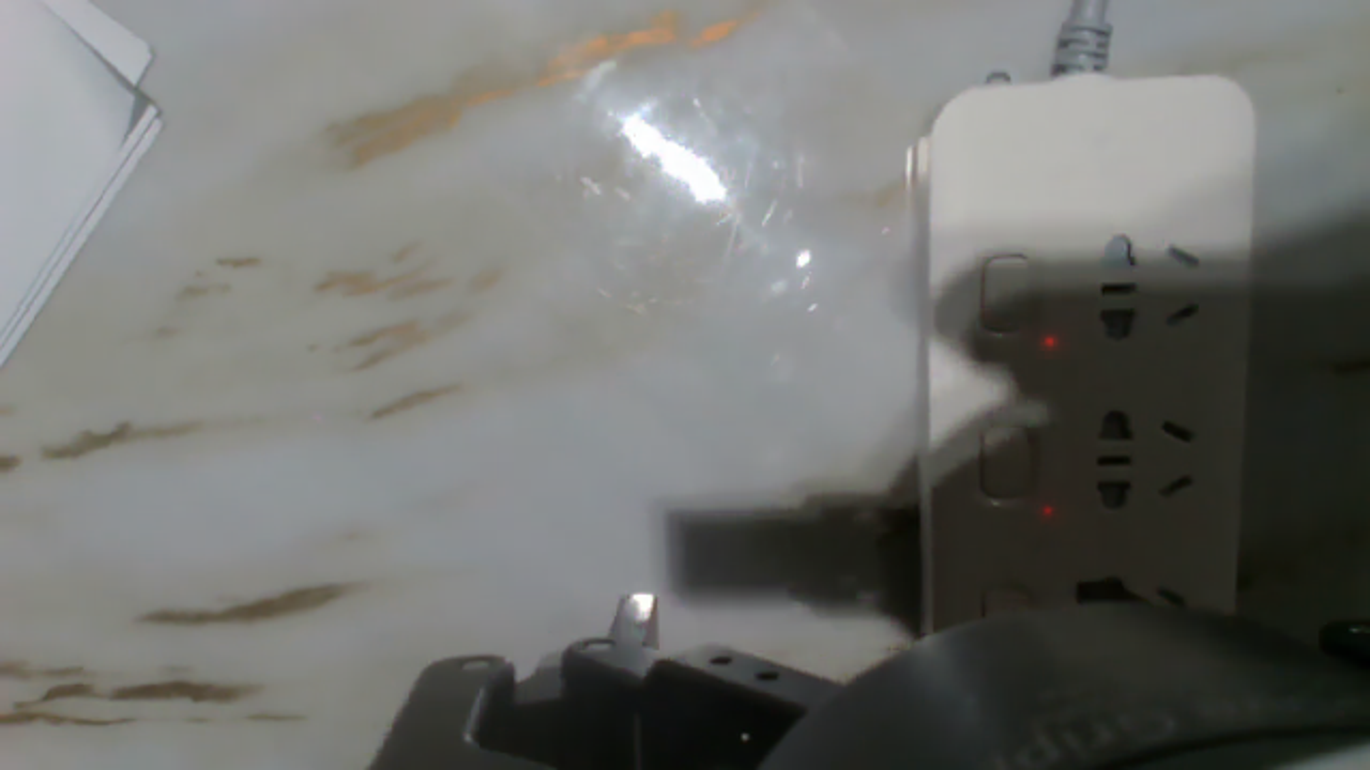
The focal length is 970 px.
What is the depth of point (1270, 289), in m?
0.26
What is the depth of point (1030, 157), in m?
0.23
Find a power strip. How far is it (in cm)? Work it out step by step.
Location: (1086, 170)
Endpoints: (927, 353), (1243, 351)
Size in the image = √((1243 - 927)² + (353 - 351)²) = 316 px
True size ≈ 7.4 cm
Depth = focal length × true size / size in the image = 970 × 7.4 / 316 = 22.7 cm
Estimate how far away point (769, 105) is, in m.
0.26
